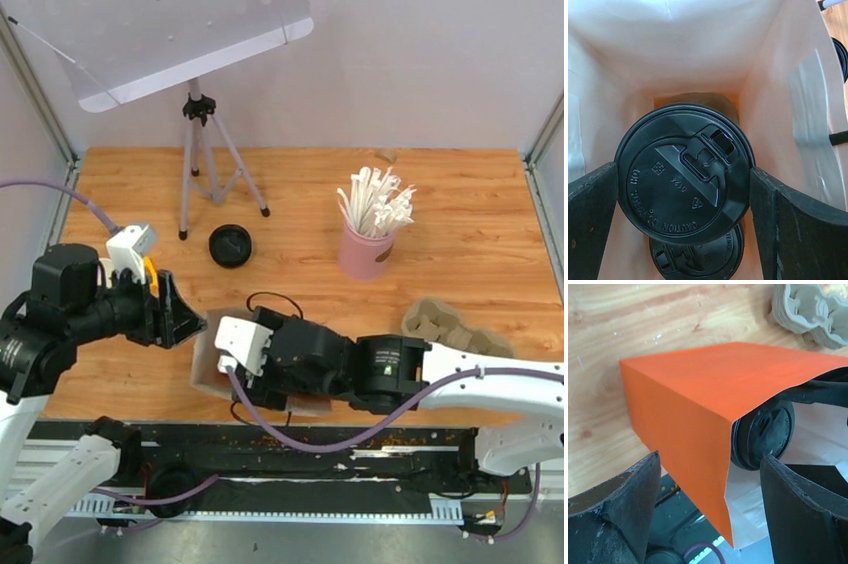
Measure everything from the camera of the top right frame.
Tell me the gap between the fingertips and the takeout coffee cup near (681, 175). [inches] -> The Euclidean distance from the gripper fingertips to the takeout coffee cup near (681, 175) is 0.3 inches.
